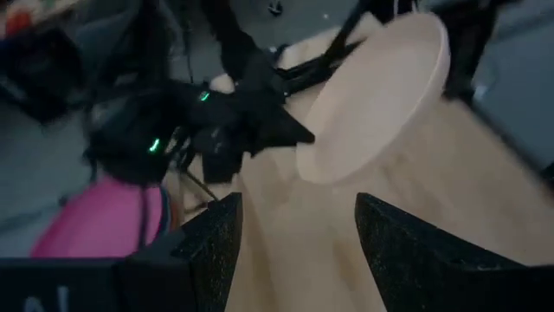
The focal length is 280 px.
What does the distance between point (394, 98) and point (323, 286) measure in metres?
0.310

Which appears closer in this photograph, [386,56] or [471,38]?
[386,56]

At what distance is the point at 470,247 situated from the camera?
6.5 centimetres

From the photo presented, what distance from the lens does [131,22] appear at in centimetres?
25.2

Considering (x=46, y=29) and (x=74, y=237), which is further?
(x=46, y=29)

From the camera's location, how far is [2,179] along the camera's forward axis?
84.69 inches

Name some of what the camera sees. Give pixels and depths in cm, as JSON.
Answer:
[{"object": "tan plate", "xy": [380, 95], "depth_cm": 29.1}]

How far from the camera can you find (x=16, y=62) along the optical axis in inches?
82.40

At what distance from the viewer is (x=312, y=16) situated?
2.304m

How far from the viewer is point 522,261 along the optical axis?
0.390 metres

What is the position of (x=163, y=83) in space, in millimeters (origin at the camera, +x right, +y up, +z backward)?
(-114, 74, -275)

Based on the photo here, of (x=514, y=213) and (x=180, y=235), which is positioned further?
(x=514, y=213)

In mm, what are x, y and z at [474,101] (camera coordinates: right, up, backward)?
(388, 112, -550)

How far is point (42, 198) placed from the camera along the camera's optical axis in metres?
1.927

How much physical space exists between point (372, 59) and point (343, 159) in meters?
0.125

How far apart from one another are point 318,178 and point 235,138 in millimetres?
102

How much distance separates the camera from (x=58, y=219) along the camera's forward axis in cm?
39.9

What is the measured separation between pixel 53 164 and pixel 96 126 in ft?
7.967
